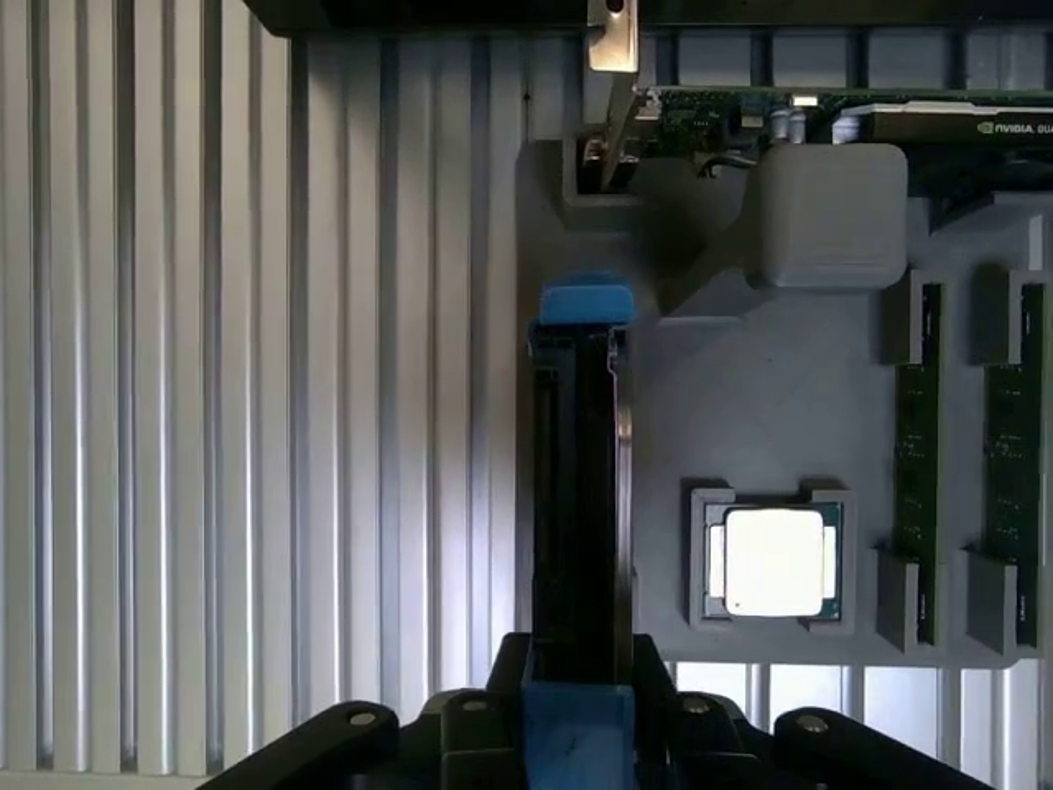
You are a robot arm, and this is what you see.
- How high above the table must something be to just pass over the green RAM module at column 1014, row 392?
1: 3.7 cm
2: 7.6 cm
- 1
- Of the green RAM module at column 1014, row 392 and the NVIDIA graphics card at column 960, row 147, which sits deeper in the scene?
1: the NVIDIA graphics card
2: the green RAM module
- 2
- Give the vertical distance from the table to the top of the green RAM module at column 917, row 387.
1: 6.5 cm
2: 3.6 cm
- 2
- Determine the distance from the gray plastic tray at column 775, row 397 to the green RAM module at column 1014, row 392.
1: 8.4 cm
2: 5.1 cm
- 1
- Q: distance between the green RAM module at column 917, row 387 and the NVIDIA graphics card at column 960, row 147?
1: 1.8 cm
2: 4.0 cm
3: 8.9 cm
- 3
